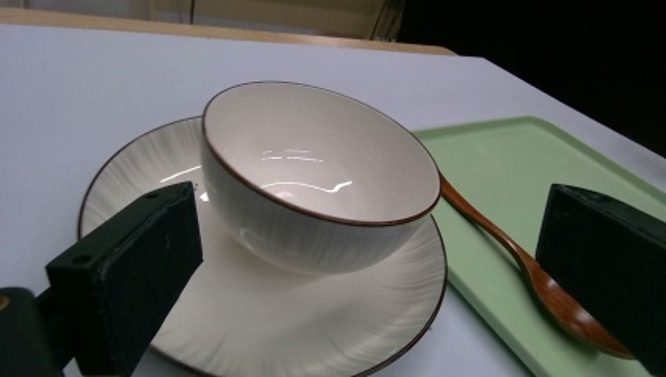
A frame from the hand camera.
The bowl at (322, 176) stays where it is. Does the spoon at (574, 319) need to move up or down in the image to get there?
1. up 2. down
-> 1. up
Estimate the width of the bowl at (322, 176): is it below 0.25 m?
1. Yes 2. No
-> 1. Yes
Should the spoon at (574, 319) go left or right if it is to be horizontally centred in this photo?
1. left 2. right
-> 1. left
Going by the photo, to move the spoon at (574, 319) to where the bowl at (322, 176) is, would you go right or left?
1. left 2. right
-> 1. left
